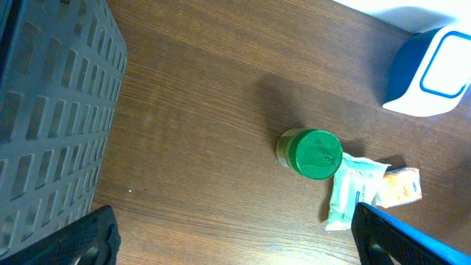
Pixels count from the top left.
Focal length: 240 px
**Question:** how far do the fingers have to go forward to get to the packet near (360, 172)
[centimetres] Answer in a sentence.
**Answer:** The axial distance from the jaws to the packet near (360, 172) is 24 cm.

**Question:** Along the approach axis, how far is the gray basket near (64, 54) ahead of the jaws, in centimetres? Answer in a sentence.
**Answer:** Looking down the gripper's axis, the fingertips are behind the gray basket near (64, 54) by 10 cm.

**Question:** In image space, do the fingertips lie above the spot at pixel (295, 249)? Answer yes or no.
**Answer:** Yes.

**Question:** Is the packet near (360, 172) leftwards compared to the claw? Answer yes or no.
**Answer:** No

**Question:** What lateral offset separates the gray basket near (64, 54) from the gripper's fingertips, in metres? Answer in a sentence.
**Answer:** Centering the tool tip on the gray basket near (64, 54) calls for a sideways translation of 0.12 m left.

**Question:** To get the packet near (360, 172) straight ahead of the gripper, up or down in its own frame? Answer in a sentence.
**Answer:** In the gripper frame, the vertical direction toward the packet near (360, 172) is down.

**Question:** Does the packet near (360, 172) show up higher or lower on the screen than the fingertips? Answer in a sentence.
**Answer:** The packet near (360, 172) is higher in the image.

